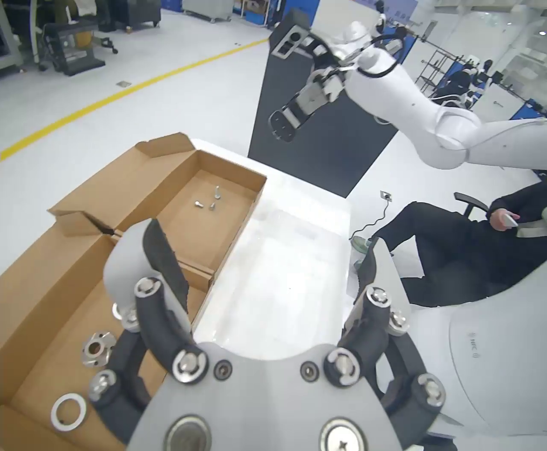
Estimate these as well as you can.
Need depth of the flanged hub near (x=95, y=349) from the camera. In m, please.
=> Approximately 0.318 m.
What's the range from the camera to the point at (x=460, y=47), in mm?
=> I'd say 4366 mm.
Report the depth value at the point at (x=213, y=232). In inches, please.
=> It's 19.7 in away.
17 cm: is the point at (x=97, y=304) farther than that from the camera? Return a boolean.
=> true
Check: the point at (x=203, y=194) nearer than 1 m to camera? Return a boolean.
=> true
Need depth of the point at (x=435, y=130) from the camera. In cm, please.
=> Depth: 42.3 cm.
